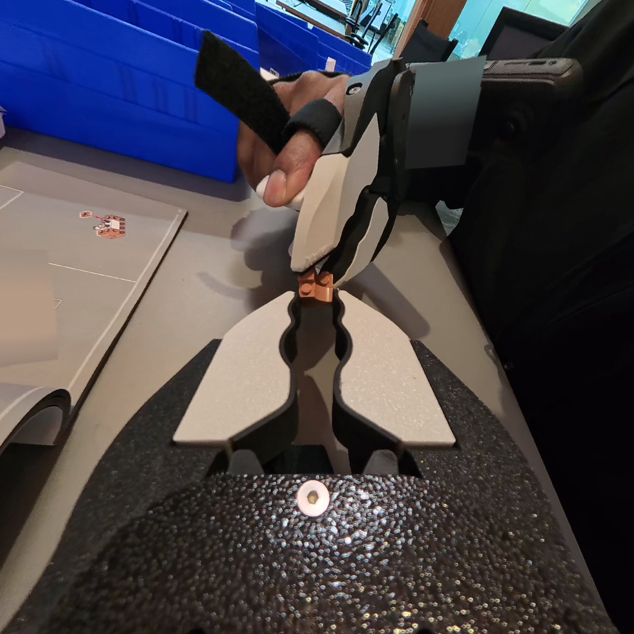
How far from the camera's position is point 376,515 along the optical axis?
4.7 centimetres

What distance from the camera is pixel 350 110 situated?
12.5 cm

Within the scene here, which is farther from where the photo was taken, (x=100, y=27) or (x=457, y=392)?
(x=100, y=27)

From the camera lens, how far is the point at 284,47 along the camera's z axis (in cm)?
65.5

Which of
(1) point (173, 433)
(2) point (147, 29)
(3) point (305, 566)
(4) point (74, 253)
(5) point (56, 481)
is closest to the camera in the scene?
(3) point (305, 566)

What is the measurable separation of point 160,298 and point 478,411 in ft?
0.636

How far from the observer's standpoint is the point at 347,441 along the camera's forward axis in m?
0.074

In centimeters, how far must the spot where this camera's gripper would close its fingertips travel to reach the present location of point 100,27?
24.4

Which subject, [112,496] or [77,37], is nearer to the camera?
[112,496]

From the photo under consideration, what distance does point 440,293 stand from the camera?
0.303 meters

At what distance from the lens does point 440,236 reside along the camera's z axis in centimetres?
38.7

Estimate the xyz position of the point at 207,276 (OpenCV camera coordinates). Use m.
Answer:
(-0.086, -0.032, 0.209)

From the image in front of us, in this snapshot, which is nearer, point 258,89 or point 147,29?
point 258,89

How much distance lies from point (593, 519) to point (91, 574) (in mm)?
278

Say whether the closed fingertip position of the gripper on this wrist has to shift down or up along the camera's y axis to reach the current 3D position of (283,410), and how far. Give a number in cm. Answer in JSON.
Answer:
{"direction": "down", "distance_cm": 3.5}

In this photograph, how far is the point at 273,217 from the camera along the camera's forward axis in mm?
283

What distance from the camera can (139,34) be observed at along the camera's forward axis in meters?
0.187

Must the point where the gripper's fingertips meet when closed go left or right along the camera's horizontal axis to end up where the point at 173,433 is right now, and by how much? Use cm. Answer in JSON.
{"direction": "left", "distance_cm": 3.4}

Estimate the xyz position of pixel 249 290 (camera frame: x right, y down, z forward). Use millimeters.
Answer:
(-54, -21, 215)

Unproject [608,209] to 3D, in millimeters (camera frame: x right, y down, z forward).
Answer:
(215, -80, 197)

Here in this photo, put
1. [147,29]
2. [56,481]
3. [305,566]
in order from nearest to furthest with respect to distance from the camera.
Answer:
1. [305,566]
2. [56,481]
3. [147,29]

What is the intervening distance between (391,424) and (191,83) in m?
0.286

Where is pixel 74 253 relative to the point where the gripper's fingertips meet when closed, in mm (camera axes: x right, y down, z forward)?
(-164, -32, 38)

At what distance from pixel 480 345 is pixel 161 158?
372 millimetres

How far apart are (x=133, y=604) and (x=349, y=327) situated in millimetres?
82

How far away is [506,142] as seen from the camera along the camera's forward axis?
15.6cm

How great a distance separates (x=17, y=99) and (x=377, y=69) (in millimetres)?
291
